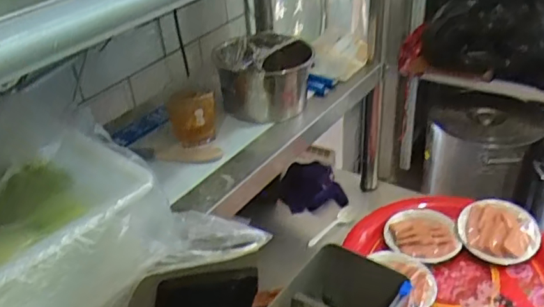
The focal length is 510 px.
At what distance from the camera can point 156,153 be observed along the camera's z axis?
0.69 meters

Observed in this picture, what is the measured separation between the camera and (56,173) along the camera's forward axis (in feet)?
1.81

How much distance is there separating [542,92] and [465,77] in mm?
327

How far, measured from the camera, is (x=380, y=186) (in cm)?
110.6

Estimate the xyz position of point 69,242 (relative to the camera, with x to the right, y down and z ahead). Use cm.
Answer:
(-17.0, 7.4, 43.1)

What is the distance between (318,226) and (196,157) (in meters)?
0.44

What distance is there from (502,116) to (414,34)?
50.7 centimetres

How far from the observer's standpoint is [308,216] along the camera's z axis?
1.05 meters

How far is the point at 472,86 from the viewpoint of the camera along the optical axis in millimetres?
2146

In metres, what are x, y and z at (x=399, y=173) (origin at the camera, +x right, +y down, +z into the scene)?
(0.617, 0.094, 2.475)

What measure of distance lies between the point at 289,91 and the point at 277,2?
61.6 cm

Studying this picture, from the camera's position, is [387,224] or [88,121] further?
[387,224]

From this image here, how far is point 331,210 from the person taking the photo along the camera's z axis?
1050 millimetres

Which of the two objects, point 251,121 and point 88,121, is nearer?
point 88,121

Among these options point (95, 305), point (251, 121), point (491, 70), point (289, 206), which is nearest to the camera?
point (95, 305)

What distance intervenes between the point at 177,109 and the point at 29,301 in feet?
1.09

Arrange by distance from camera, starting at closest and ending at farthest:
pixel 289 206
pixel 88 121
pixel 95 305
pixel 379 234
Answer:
pixel 95 305
pixel 88 121
pixel 379 234
pixel 289 206

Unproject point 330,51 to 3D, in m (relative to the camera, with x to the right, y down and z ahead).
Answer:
(0.100, -0.174, 0.871)

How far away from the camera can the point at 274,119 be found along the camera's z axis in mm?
770

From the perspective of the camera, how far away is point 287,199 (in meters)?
1.05

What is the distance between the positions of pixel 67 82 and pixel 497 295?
76.4 cm

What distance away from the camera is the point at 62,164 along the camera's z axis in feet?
1.84

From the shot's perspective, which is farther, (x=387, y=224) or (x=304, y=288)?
(x=387, y=224)
